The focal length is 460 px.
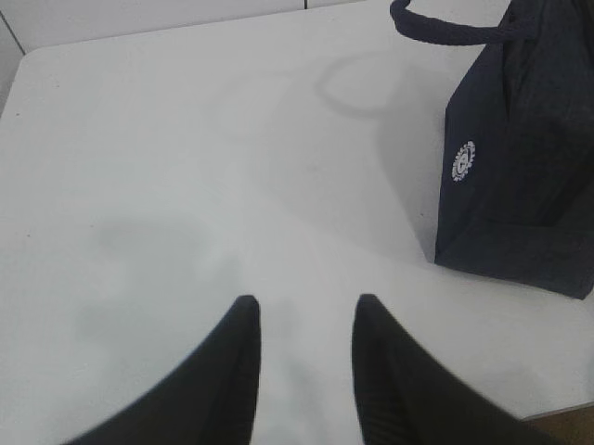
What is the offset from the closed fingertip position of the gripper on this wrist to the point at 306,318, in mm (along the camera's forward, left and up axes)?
(236, -6, -55)

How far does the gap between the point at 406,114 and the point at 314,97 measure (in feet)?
0.347

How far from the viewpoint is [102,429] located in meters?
0.065

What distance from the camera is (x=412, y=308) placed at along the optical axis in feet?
1.179

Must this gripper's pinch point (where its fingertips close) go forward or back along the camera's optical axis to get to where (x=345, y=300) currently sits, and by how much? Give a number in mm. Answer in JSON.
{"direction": "forward", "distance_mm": 244}

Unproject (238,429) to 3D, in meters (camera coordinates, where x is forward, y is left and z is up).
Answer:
(0.089, 0.011, -0.043)

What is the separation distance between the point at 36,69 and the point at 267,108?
305 millimetres

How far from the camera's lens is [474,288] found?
0.368 m

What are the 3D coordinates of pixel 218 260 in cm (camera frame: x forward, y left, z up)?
(39.2, 6.7, -4.6)

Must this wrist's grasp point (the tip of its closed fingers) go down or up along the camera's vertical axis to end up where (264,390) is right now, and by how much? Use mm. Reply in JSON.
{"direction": "down", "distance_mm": 97}

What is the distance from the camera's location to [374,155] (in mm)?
462

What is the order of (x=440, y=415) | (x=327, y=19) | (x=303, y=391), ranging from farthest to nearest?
(x=327, y=19) → (x=303, y=391) → (x=440, y=415)

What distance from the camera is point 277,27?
2.016ft

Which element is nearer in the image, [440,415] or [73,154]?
[440,415]

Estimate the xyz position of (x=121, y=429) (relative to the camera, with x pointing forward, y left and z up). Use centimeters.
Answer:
(6.4, 2.4, -3.1)

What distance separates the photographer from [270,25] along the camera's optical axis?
619mm

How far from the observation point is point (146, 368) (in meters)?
0.336

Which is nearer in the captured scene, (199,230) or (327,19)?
(199,230)

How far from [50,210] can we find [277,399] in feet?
0.916

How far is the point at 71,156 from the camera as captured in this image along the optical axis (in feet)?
1.567

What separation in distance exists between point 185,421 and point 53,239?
1.314ft

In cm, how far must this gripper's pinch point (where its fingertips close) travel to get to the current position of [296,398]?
22.3

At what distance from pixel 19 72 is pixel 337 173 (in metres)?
0.426

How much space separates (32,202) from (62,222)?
4.5 cm

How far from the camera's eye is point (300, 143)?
477mm

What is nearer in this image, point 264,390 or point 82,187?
point 264,390

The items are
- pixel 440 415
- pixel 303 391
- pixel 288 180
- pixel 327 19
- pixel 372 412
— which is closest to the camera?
pixel 440 415
